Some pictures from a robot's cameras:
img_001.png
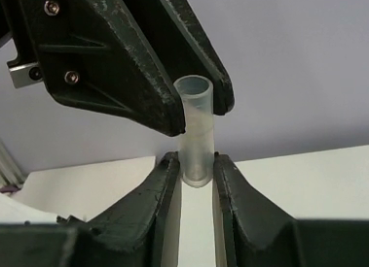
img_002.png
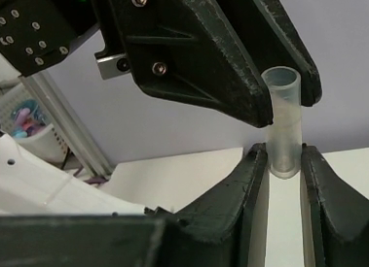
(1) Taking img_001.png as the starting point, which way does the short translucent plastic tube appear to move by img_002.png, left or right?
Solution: right
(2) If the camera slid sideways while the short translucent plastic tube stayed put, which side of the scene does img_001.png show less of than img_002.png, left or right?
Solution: left
